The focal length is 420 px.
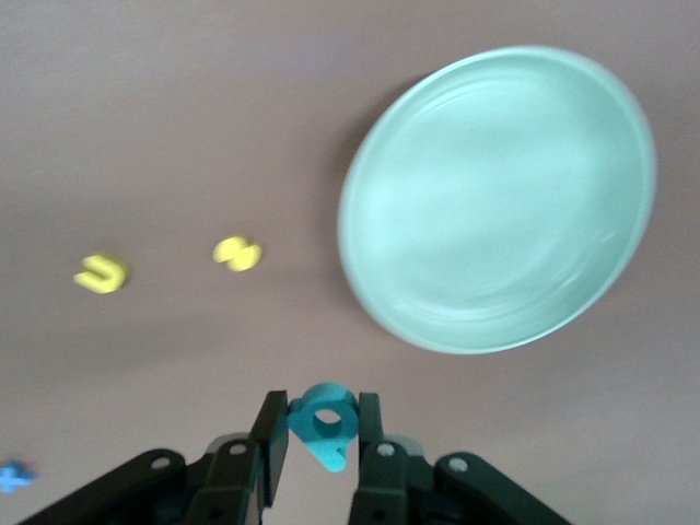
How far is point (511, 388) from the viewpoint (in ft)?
1.18

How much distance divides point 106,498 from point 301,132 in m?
0.21

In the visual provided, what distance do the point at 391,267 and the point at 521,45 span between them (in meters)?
0.16

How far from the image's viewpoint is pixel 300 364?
0.33 m

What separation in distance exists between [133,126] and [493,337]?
278mm

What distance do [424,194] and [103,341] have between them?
0.25 m

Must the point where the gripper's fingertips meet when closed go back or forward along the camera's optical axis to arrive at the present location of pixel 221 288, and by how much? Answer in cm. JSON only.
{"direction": "forward", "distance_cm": 13.4}

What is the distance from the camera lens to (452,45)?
0.807ft

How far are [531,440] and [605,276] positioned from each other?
0.18 metres

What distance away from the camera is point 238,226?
280 millimetres

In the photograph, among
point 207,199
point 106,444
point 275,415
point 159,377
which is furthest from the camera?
point 106,444

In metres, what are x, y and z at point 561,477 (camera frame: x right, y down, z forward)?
(0.206, 0.210, 0.413)

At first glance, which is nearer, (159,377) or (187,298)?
(187,298)

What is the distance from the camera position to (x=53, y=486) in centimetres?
36.2

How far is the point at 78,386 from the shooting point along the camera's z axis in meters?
0.32

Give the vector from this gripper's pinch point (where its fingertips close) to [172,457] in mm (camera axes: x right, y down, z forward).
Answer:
(-38, -8, -51)

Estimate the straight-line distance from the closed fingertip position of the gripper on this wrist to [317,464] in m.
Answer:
0.25

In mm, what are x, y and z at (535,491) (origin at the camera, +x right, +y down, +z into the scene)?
(182, 227, 419)

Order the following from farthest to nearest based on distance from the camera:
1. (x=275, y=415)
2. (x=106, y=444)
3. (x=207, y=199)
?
(x=106, y=444) → (x=207, y=199) → (x=275, y=415)

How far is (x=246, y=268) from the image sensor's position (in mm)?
286

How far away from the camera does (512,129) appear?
266 mm

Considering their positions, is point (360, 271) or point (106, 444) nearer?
point (360, 271)

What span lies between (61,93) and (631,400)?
1.613 ft

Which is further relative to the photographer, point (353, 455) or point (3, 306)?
point (353, 455)

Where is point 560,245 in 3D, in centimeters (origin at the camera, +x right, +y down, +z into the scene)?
(14.8, -1.3, 30.0)

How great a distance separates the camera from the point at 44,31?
0.743 ft

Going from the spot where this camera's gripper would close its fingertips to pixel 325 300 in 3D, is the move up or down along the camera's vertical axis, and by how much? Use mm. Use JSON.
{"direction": "up", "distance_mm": 34}
